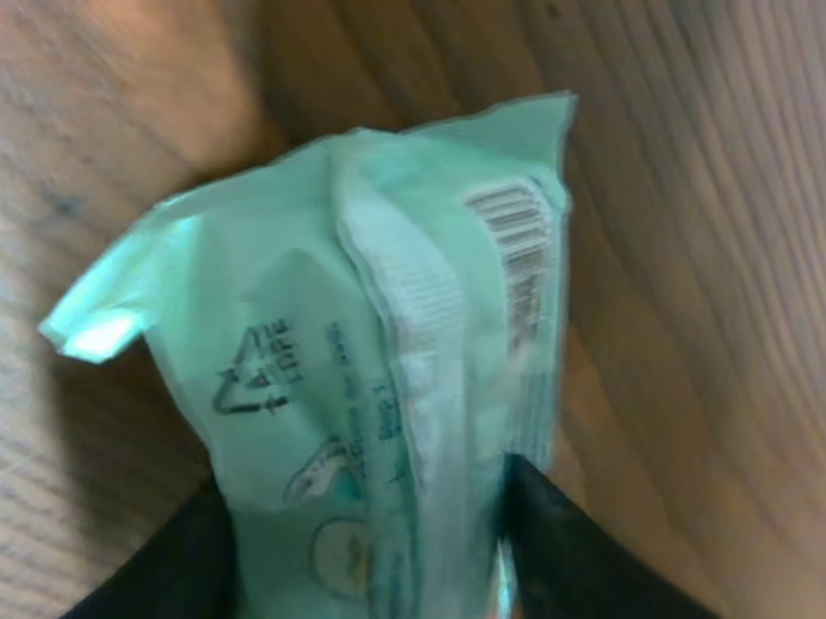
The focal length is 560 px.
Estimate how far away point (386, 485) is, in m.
0.07
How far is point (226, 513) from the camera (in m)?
0.08
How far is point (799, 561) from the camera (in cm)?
22.7
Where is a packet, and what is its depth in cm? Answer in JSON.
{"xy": [334, 286], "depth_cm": 6.8}
